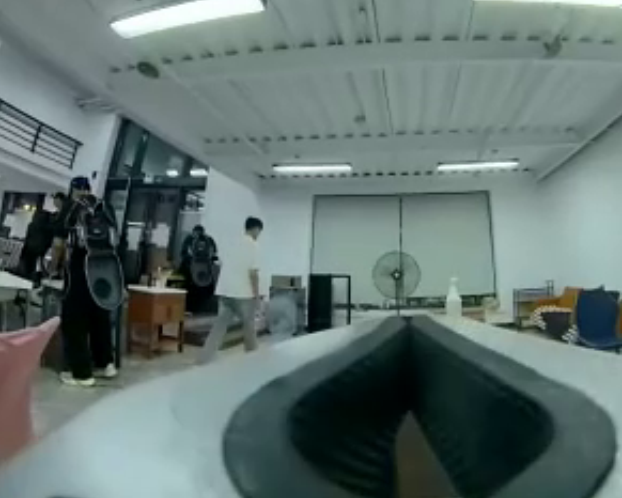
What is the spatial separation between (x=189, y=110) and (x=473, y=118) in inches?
139.34

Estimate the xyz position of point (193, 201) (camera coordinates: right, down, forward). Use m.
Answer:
(-2.714, -0.988, 7.548)

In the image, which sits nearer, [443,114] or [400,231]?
[443,114]

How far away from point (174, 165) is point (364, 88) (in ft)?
20.059

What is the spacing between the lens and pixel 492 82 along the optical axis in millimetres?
2483

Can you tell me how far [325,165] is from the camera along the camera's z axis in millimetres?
4638

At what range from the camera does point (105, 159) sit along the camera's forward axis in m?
8.137

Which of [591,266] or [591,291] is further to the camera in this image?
[591,266]

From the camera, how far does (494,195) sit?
16.667 feet

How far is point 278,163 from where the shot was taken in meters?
4.850

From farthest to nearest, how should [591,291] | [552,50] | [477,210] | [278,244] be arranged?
1. [278,244]
2. [477,210]
3. [591,291]
4. [552,50]

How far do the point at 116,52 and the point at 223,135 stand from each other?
201.9cm

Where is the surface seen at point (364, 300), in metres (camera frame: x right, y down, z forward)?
(0.920, 0.930, 5.858)

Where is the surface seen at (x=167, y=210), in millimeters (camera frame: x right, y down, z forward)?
(-3375, -782, 7701)

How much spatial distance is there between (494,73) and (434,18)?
982 millimetres

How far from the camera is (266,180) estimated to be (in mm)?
6425

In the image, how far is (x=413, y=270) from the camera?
5349 mm

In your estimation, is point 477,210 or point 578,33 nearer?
point 578,33

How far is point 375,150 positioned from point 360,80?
1464 mm

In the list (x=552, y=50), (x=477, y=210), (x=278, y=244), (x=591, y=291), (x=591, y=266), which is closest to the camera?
(x=552, y=50)

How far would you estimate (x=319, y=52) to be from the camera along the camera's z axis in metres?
2.345

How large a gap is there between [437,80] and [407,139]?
4.495ft

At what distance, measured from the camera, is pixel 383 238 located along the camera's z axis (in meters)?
5.791
